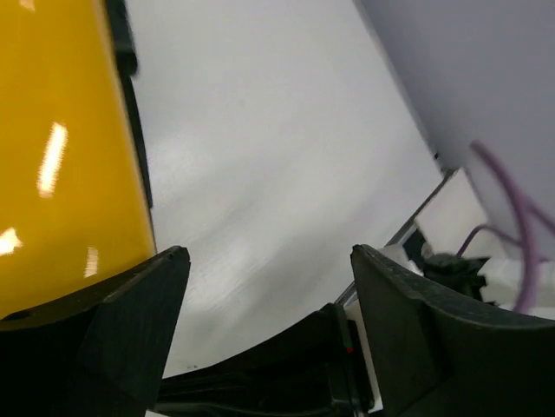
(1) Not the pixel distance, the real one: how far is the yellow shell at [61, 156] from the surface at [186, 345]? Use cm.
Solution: 27.8 cm.
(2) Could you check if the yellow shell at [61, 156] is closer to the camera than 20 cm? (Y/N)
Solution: Y.
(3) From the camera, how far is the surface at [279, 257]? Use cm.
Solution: 41.2 cm.
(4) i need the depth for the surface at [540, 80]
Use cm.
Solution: 49.4 cm.
